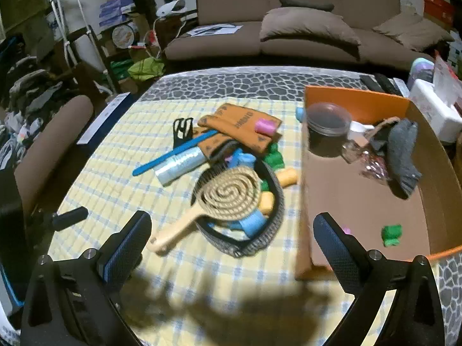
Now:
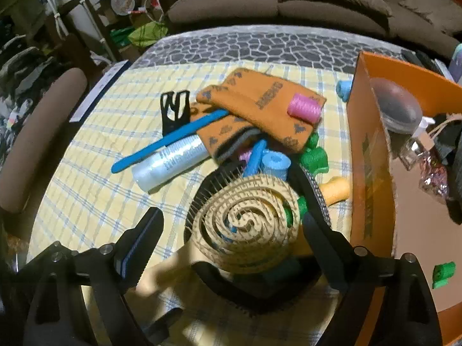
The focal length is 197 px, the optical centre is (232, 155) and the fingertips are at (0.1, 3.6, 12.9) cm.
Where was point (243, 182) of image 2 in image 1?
[227, 172]
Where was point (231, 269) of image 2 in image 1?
[221, 220]
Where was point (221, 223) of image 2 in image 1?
[214, 193]
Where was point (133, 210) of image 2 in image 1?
[152, 198]
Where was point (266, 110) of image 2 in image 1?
[241, 129]
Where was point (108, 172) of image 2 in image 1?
[129, 175]
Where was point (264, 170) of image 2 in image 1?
[240, 163]
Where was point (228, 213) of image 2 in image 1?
[218, 188]
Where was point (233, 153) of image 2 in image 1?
[221, 156]
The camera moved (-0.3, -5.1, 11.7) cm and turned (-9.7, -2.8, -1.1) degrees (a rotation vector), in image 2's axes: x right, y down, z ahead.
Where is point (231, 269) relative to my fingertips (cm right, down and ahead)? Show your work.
Match in image 1: (221, 220)
Lens distortion: too large to triangulate
Depth by eye ≈ 14.4 cm
Right of the camera ≈ -0.1 cm
Down from the camera ≈ 9.5 cm
From the fingertips = (right, down, depth) - fingertips = (-0.1, 9.5, 14.4) - (0.1, 3.6, 12.9) = (-0.2, 5.9, 1.5) cm
Would the fingertips close on that exact spot? no
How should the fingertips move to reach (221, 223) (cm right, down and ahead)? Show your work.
Match in image 1: (214, 193)
Lens distortion: small
Corrected for the turn = (214, 193) rotated by (9.7, 2.8, 1.1) degrees = (224, 159)
Parallax in y = 159 - 223 = -64 px
Pixels from centre = 159 - 155 = 4 px
Depth = (focal length · move down - pixels from centre · move ahead) / parallax = (197 · (-5.1) - 4 · 11.7) / (-64) = (-1004.7 - 46.8) / (-64) = -1051.5 / (-64) = 16.4 cm
Right of the camera ≈ -1.0 cm
Down from the camera ≈ 5.9 cm
From the fingertips = (right, down, depth) - fingertips = (-1.0, 5.9, 16.4) - (0.1, 3.6, 12.9) = (-1.1, 2.3, 3.5) cm
Would the fingertips close on that exact spot? no
